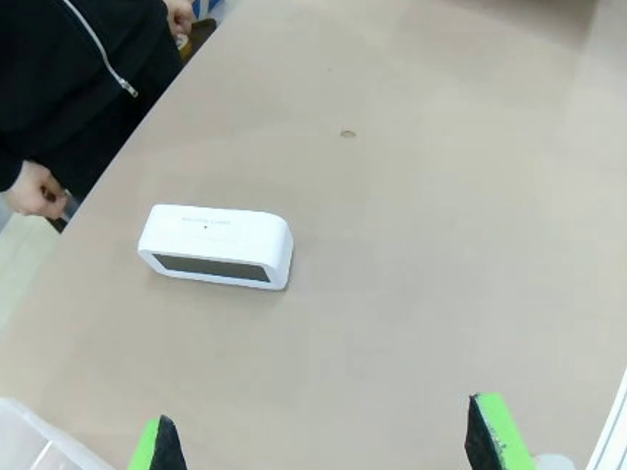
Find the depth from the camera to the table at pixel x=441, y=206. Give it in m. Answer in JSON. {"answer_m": 0.513}
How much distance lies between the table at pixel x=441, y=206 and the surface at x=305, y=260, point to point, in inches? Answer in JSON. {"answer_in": 5.7}
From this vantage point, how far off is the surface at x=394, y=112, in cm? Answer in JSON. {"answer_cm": 56.6}
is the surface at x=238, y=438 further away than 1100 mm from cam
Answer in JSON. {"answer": false}
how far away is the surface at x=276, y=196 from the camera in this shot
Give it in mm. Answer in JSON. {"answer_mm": 542}
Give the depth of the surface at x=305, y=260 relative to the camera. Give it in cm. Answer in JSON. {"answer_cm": 50.8}
